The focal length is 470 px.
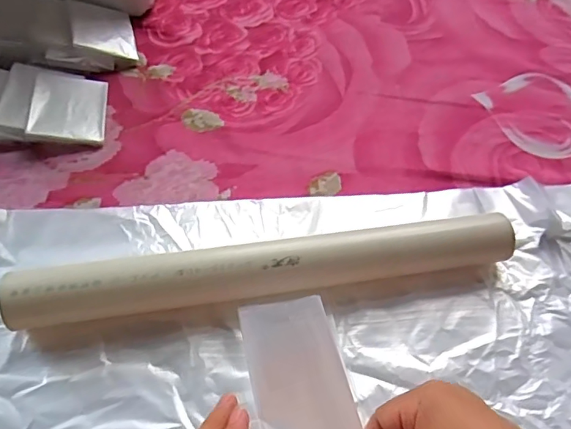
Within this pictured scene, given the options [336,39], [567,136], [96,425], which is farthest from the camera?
[336,39]

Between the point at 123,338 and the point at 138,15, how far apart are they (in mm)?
384

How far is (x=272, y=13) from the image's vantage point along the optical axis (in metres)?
0.567

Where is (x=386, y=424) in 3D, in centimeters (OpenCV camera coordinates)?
(6.0, 12.4, 27.5)

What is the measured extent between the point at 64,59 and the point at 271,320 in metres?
0.355

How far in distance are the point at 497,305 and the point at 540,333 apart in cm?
3.5

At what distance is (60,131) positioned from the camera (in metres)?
0.421

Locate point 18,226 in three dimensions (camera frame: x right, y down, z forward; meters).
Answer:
(-0.206, 0.009, 0.370)

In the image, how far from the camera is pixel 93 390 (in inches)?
12.14

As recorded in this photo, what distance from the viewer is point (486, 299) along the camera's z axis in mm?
352

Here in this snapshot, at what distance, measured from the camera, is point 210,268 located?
1.046 ft

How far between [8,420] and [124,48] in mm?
357

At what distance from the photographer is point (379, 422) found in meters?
0.278

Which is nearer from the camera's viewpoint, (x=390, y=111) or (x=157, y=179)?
(x=157, y=179)

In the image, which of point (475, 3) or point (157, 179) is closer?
point (157, 179)

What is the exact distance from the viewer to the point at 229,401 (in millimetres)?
269

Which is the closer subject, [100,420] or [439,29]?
[100,420]

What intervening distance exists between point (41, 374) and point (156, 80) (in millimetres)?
299

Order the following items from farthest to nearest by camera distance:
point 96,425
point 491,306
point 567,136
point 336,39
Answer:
point 336,39 > point 567,136 > point 491,306 > point 96,425

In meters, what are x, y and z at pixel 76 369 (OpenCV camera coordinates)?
(-0.138, 0.102, 0.315)

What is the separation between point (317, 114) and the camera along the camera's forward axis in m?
0.476

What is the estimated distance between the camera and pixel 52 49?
1.527 feet

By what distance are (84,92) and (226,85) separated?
0.136 metres
